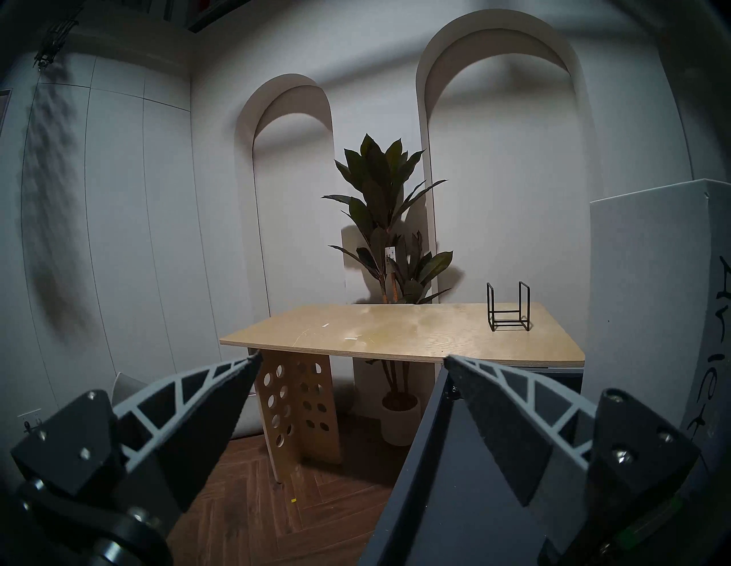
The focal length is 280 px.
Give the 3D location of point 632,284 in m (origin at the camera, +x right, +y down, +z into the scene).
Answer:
(0.215, 0.002, 0.183)

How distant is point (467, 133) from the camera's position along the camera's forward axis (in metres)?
1.403

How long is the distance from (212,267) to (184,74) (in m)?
1.526

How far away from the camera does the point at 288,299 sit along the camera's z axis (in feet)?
6.779

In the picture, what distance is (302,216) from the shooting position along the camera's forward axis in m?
1.891

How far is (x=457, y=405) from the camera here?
0.393 m

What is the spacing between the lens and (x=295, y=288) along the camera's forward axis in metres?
2.021

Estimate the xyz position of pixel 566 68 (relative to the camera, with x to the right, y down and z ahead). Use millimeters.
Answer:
(1060, -1093, 1123)

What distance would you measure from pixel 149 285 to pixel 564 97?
263.7 centimetres

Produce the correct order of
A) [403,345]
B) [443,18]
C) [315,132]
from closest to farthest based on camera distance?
1. [403,345]
2. [443,18]
3. [315,132]

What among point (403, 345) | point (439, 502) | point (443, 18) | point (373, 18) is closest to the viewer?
point (439, 502)

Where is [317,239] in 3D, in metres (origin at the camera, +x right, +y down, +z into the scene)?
(-0.288, -0.283, 1.871)

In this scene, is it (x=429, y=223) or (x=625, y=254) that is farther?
(x=429, y=223)

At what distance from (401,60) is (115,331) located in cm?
221.5

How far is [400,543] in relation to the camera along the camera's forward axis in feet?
0.608

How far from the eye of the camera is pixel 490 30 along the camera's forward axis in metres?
1.238

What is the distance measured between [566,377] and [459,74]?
1642 millimetres

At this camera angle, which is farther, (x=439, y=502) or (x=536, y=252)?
(x=536, y=252)

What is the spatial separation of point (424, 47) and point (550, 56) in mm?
671

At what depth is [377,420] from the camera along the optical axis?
1.640 metres

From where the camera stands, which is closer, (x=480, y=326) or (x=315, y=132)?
(x=480, y=326)

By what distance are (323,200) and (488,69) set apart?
1212 millimetres

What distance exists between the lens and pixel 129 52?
1.355m
